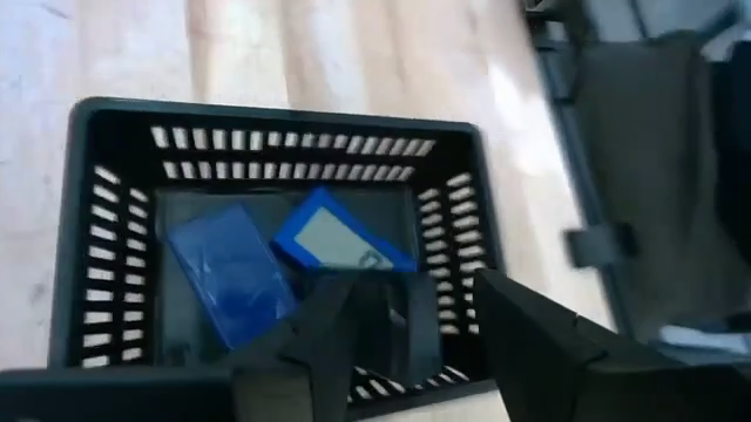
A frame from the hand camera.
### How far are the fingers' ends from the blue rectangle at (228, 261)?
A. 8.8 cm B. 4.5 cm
A

